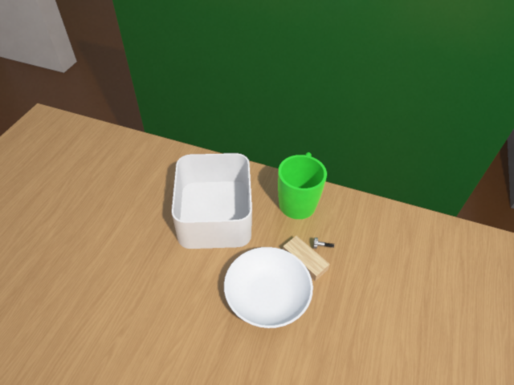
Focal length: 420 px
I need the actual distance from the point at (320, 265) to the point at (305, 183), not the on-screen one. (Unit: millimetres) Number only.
168

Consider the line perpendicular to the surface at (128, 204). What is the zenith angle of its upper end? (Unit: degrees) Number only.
0

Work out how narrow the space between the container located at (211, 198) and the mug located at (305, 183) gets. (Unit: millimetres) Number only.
48

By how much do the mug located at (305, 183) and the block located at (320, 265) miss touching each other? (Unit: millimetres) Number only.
45

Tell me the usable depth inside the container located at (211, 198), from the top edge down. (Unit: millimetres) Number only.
73

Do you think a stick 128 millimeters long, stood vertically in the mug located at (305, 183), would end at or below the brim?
Nope.

